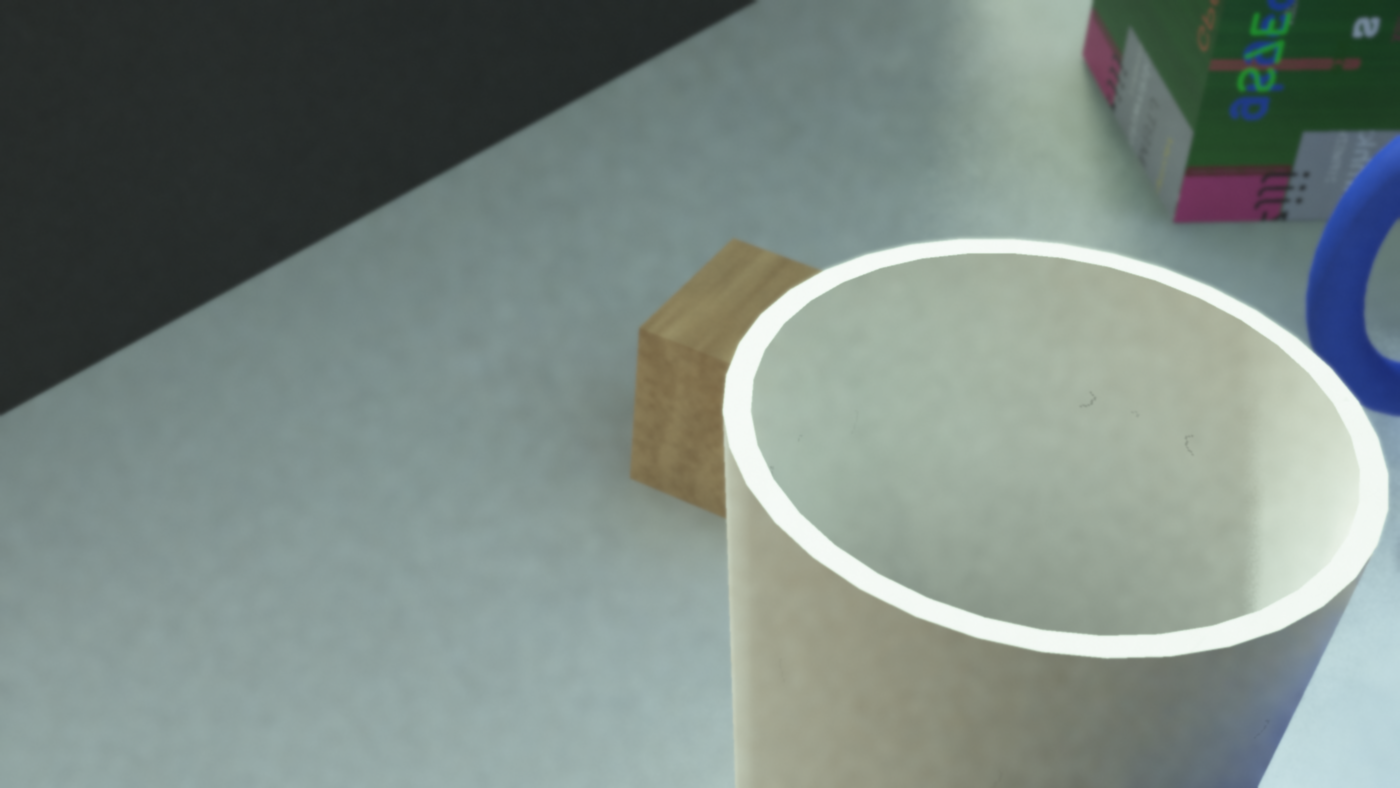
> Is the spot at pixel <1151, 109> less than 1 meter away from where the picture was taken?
yes
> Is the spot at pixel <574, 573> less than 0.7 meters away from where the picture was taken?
yes
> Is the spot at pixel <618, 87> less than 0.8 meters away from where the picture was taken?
yes
